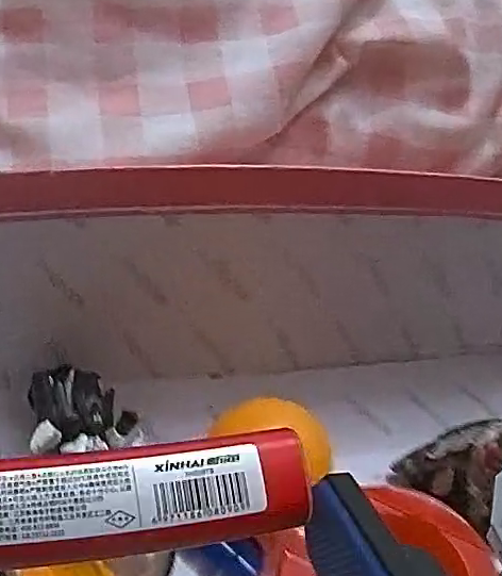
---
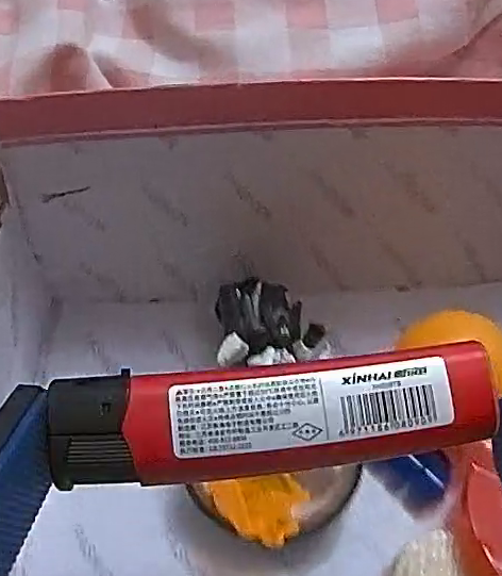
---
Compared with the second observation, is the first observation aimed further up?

yes

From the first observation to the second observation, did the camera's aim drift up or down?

down

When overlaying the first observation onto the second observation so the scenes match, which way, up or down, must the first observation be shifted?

up

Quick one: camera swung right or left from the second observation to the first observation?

right

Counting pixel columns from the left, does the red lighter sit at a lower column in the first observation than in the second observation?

yes

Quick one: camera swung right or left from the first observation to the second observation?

left

